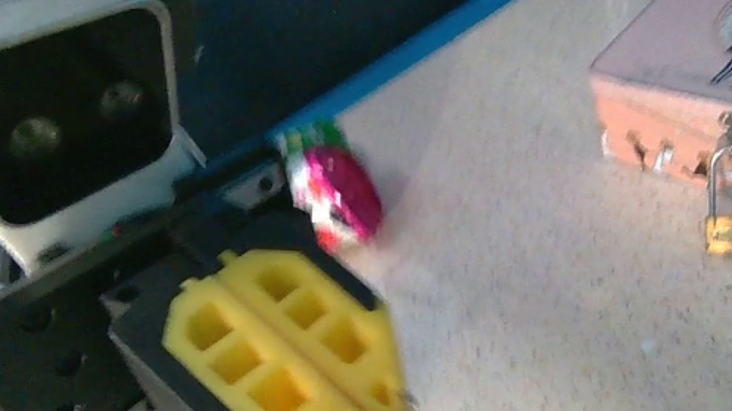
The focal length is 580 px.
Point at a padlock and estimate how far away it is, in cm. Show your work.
Position in the image: (728, 232)
Edges: (730, 148), (730, 255)
Span in pixels = 255 - 148 = 107 px
Actual span ~ 7.5 cm
Depth = focal length * actual span / span in pixels = 580 * 7.5 / 107 = 40.7 cm
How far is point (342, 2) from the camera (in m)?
0.69
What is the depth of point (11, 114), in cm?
10.0
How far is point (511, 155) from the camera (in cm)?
54.6
